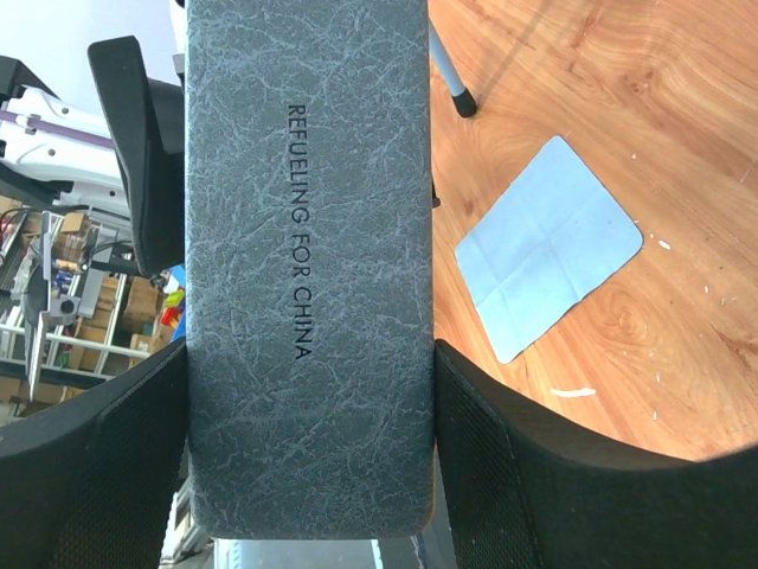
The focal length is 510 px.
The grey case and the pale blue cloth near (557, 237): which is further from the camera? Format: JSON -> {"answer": "pale blue cloth"}
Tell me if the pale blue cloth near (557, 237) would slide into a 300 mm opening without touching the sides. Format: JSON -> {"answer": true}
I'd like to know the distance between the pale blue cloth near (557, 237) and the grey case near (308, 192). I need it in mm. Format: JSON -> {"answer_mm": 302}
